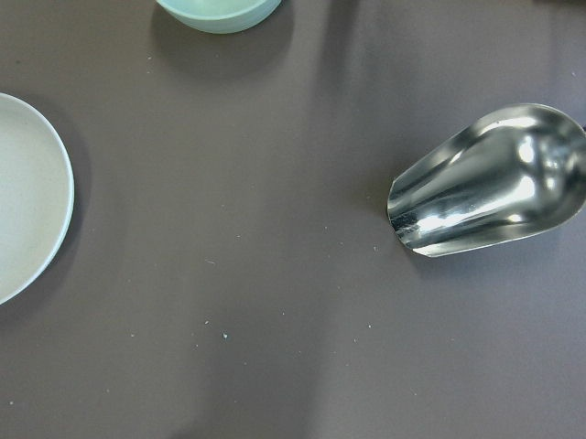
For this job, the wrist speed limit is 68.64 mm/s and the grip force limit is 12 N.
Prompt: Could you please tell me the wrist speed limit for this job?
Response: 68.64 mm/s

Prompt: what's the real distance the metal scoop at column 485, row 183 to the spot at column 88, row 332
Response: 13.7 inches

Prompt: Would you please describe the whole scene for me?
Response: A shiny metal scoop lies at the right on a dark grey surface with small specks scattered over it. A round white dish is partly visible at the left edge, and part of a pale green-blue bowl shows at the top.

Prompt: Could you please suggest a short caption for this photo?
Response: Metal scoop and dishes on a table

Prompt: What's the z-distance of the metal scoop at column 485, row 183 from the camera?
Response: 12.8 inches

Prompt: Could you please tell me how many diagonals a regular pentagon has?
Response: Five diagonals

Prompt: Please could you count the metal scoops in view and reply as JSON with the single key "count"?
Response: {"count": 1}

